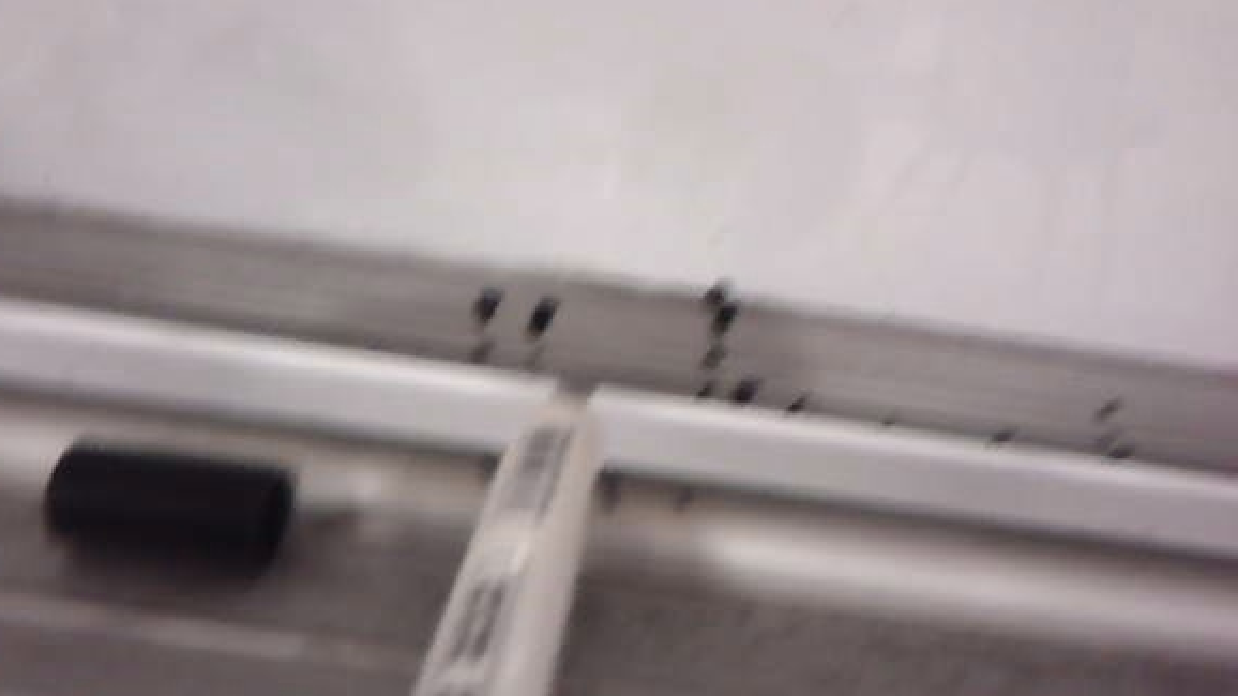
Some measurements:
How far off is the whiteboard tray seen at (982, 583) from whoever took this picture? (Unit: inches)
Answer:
6.2in
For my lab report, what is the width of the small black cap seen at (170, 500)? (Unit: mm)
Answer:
17mm
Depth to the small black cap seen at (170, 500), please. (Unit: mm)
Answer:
144mm
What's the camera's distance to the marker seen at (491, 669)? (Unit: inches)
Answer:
4.2in
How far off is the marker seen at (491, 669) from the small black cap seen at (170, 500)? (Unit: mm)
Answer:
65mm
